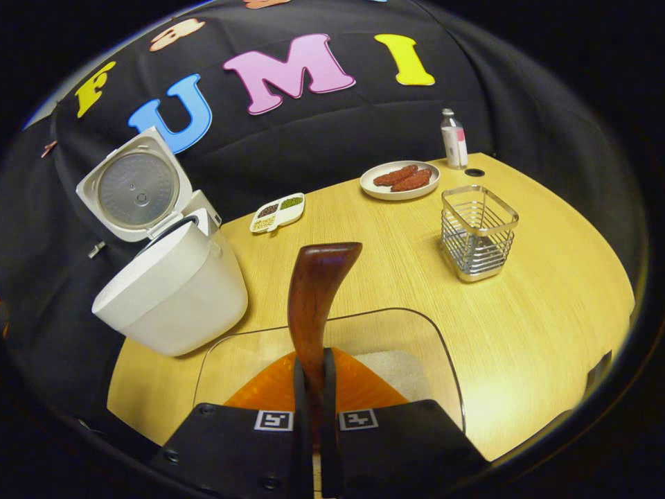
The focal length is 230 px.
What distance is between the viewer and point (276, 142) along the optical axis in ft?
2.053

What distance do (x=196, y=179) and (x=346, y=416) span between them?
33.28 inches

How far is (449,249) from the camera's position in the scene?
0.953 feet

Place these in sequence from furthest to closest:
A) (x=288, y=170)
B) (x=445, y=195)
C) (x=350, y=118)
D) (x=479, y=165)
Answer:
(x=288, y=170) > (x=350, y=118) > (x=479, y=165) > (x=445, y=195)

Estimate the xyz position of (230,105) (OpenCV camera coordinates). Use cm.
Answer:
(-31.0, -52.7, 50.9)

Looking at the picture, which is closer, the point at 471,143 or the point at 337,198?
the point at 337,198

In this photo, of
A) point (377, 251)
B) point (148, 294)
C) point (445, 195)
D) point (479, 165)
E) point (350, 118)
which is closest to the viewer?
point (148, 294)

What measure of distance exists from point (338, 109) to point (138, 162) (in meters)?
0.582

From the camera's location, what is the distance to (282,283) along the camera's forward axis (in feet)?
1.203

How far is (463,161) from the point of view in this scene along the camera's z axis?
46.4cm

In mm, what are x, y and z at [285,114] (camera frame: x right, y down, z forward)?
(-135, -482, 566)

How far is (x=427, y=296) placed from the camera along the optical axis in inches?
10.20

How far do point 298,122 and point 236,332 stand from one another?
2.199 ft

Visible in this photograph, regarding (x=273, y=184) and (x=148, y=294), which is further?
(x=273, y=184)

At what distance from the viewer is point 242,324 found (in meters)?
0.316

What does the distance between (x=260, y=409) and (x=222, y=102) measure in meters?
0.814

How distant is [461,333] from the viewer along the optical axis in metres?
0.204

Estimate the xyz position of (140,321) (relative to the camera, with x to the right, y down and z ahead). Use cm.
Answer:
(-24.6, 10.6, 19.2)

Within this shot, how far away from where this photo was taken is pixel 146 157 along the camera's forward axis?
0.289 meters

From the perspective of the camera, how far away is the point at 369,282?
31.1 cm

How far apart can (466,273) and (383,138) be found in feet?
1.971

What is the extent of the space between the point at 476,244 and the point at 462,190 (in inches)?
3.48
